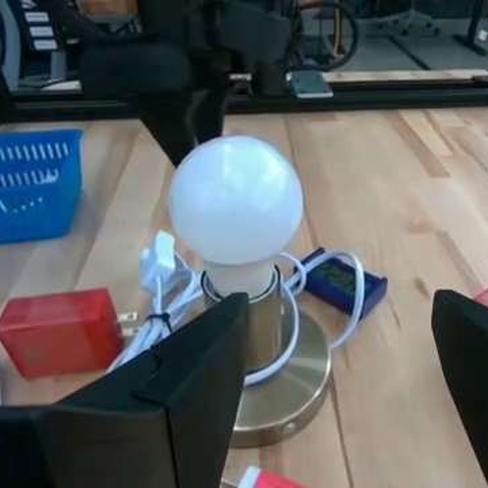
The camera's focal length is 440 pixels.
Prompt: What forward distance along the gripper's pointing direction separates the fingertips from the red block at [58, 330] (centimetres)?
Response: 11.9

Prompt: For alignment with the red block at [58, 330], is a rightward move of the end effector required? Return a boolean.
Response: false

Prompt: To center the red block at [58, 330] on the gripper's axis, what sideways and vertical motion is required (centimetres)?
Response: left: 15.2, then down: 7.8

